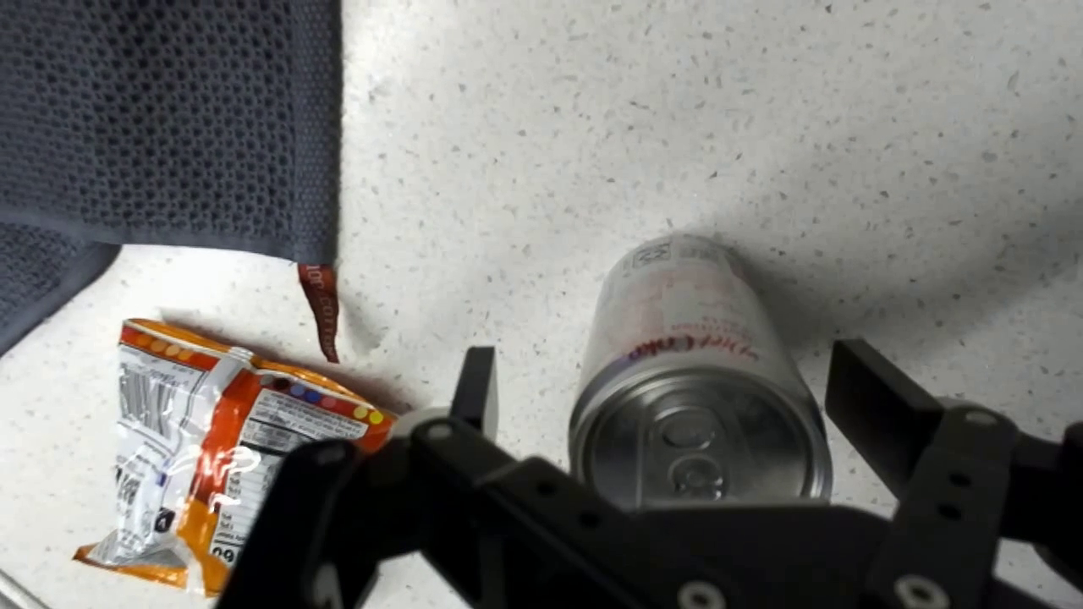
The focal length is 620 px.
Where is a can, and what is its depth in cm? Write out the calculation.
Location: (690, 364)
Opposite edges: (581, 374), (795, 364)
Size in the image = sqrt((795 - 581)^2 + (374 - 364)^2) = 214 px
Actual size: about 4.6 cm
Depth = focal length * actual size / size in the image = 620 * 4.6 / 214 = 13.3 cm
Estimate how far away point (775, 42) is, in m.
0.187
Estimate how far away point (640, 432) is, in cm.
12.7
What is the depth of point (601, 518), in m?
0.086
